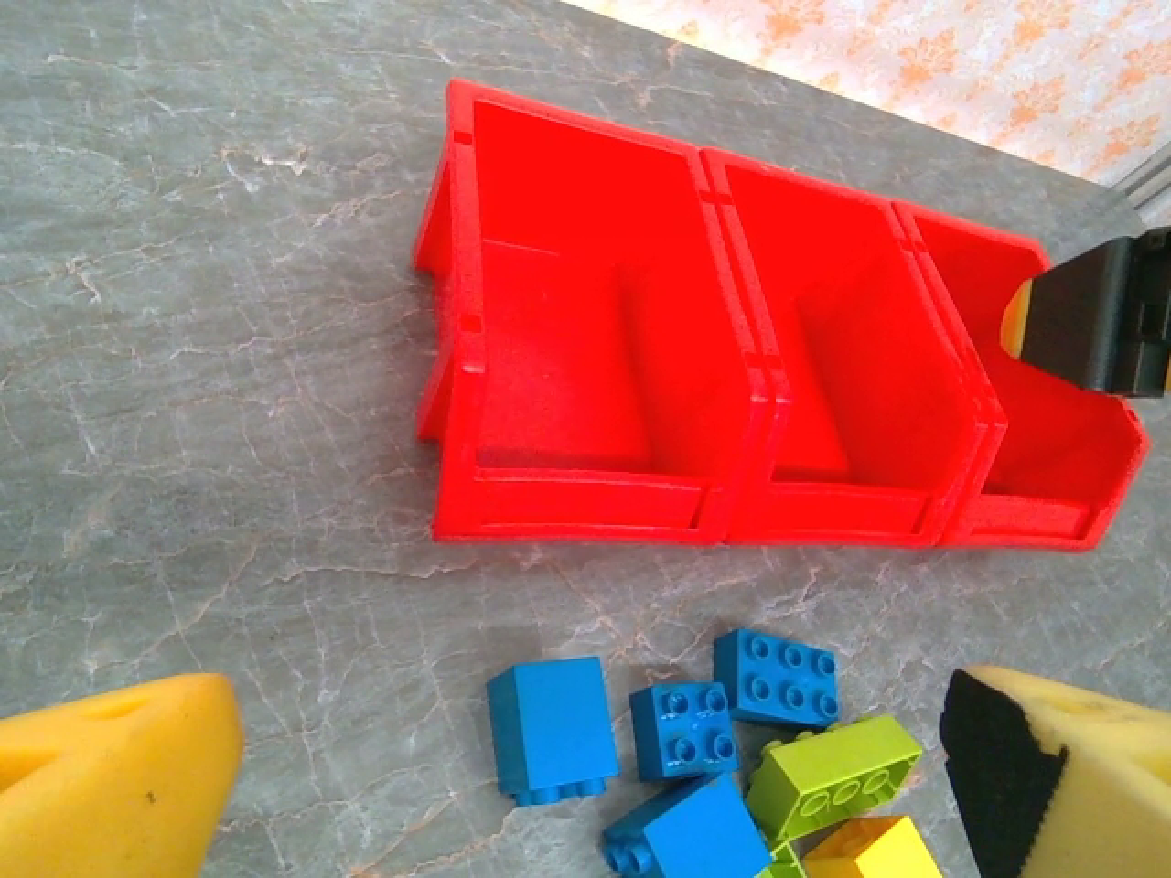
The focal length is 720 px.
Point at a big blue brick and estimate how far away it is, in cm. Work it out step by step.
Pixel: (555, 749)
Edges: (494, 738), (610, 724)
Apparent span = √((610 − 494)² + (738 − 724)²) = 117 px
True span ≈ 4.1 cm
Depth = focal length × true span / apparent span = 720 × 4.1 / 117 = 25.2 cm
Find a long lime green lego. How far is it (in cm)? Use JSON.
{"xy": [815, 781], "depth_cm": 25.5}
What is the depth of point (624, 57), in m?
0.498
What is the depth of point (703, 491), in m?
0.280
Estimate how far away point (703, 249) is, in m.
0.305
